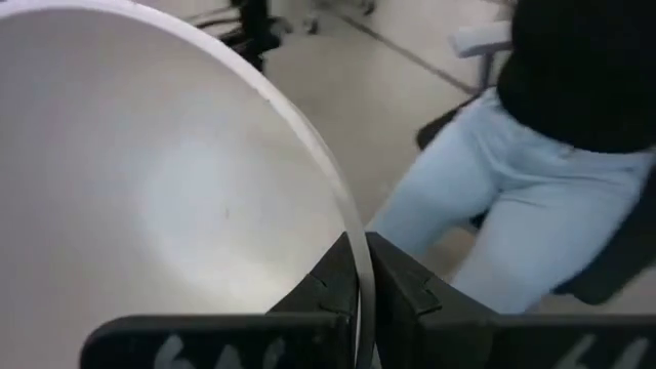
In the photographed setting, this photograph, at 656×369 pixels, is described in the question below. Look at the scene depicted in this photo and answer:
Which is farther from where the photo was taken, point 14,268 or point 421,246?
point 421,246

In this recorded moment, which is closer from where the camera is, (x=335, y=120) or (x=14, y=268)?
(x=14, y=268)

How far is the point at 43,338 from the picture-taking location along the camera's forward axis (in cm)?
13.7

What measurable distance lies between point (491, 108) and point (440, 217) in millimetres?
245

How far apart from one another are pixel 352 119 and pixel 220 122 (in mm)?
1823

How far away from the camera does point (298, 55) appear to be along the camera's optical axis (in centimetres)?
235.7

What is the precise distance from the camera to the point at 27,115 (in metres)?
0.122

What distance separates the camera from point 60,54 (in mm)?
109

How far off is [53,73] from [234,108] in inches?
2.51

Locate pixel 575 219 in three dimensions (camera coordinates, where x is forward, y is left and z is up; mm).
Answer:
(570, -424, -56)

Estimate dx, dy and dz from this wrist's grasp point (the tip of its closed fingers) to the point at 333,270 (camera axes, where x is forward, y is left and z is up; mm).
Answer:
(-33, 9, 0)

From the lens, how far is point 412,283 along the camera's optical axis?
7.0 centimetres

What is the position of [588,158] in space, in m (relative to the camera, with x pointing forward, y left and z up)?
(0.573, -0.450, 0.051)

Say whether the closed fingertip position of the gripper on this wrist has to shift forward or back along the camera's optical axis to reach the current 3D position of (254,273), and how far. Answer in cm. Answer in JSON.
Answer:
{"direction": "forward", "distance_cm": 2.9}

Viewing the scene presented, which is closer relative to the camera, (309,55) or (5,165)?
(5,165)

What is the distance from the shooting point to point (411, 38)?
2669 mm

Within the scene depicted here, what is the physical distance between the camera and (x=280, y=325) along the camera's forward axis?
35 mm

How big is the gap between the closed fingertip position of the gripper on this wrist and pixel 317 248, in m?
0.019

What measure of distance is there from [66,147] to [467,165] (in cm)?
65.5

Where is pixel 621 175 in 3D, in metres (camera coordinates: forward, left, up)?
(0.573, -0.508, 0.021)

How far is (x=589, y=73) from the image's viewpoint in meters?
0.505

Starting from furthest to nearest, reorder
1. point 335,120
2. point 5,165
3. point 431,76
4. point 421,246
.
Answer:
point 431,76 > point 335,120 > point 421,246 > point 5,165

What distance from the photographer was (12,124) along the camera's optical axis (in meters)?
0.122

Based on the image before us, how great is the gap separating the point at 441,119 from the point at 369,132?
936 millimetres

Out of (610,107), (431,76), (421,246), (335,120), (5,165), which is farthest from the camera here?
(431,76)

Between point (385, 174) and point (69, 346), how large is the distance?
1524mm

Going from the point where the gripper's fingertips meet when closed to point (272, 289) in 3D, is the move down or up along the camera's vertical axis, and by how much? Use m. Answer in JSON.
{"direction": "down", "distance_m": 0.022}
